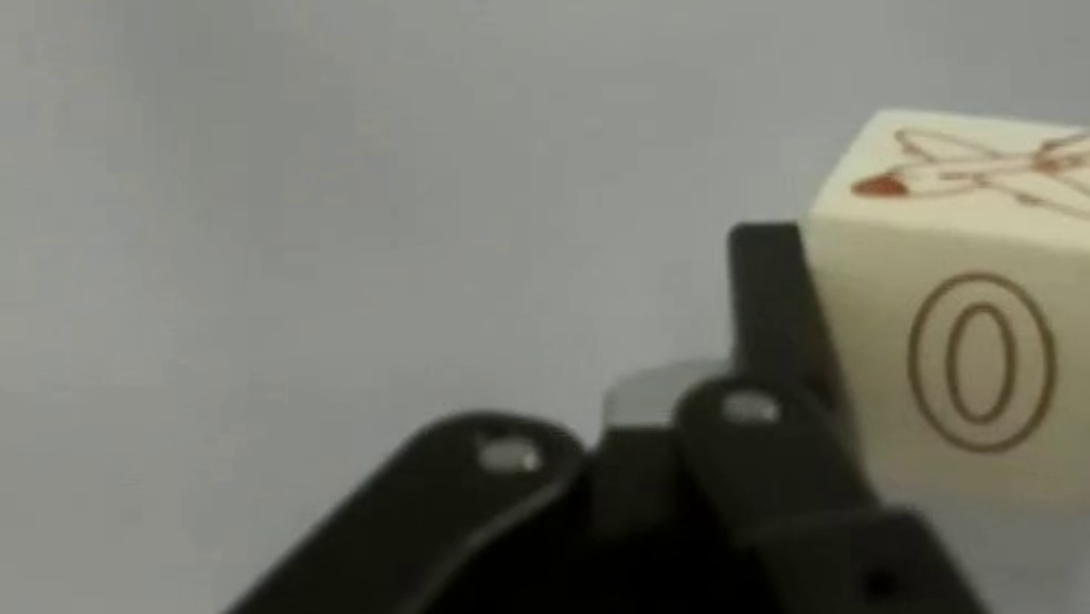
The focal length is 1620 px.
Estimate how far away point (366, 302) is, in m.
0.170
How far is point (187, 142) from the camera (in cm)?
15.2
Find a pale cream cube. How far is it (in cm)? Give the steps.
Position in the image: (984, 187)
Edge pixels: (938, 495), (985, 117)
Apparent size = sqrt((985 - 938)^2 + (495 - 117)^2) = 381 px
Real size: about 4.0 cm
Distance from the camera = focal length * real size / apparent size = 1620 * 4.0 / 381 = 17.0 cm
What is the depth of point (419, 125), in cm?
16.9
